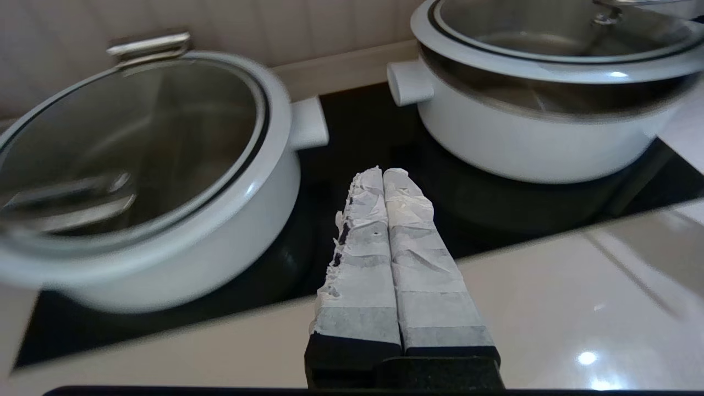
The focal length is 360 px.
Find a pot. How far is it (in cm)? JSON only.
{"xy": [135, 245], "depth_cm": 30.7}
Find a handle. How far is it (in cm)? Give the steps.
Location: (407, 73)
Edges: (389, 85), (428, 78)
Apparent size = sqrt((428 - 389)**2 + (85 - 78)**2) = 40 px
Actual size ~ 4.9 cm
Depth = focal length * actual size / apparent size = 360 * 4.9 / 40 = 44.1 cm
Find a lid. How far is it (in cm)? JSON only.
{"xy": [133, 149], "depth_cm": 46.8}
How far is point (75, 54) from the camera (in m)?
0.551
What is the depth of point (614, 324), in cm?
34.1
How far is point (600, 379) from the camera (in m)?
0.312
